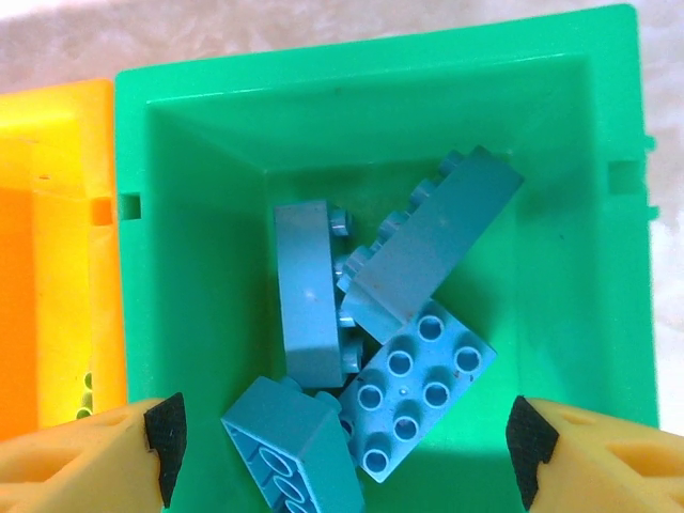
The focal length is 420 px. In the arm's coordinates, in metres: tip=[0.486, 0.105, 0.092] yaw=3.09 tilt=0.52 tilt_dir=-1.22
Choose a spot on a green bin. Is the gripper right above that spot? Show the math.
Green bin: at (192, 214)
Where the gripper would land: (380, 364)
Error right in the image ~ -0.049 m
Error up in the image ~ 0.051 m
Image right, in the arm's axes = (cos(yaw), sin(yaw)) = (cos(3.09), sin(3.09)) = (-0.999, 0.052)
Image up, in the arm's axes = (-sin(yaw), cos(yaw)) = (-0.052, -0.999)
Move = error right * image right + error up * image up = -0.049 * (-0.999, 0.052) + 0.051 * (-0.052, -0.999) = (0.046, -0.053) m
Goal = tip + move = (0.486, 0.105) + (0.046, -0.053) = (0.532, 0.052) m
Length of the move = sqrt(0.046**2 + (-0.053)**2) = 0.070 m
Lined up (within 0.02 m)? 0.070 >= 0.02, so no
